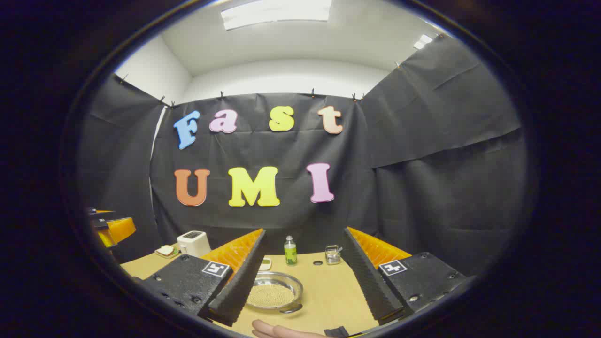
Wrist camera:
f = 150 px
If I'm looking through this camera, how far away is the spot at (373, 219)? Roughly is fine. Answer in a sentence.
Relative to the camera, the spot at (373, 219) sits at a depth of 102cm.
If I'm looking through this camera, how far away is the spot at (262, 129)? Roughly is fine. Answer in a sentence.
Relative to the camera, the spot at (262, 129) sits at a depth of 115cm.
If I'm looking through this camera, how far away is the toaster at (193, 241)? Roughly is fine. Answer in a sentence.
Relative to the camera, the toaster at (193, 241) sits at a depth of 55cm.
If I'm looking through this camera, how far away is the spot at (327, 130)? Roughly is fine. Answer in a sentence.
Relative to the camera, the spot at (327, 130) sits at a depth of 122cm.
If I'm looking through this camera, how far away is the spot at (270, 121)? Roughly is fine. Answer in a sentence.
Relative to the camera, the spot at (270, 121) sits at a depth of 118cm.
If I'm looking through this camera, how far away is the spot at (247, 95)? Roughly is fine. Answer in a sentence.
Relative to the camera, the spot at (247, 95) sits at a depth of 117cm.
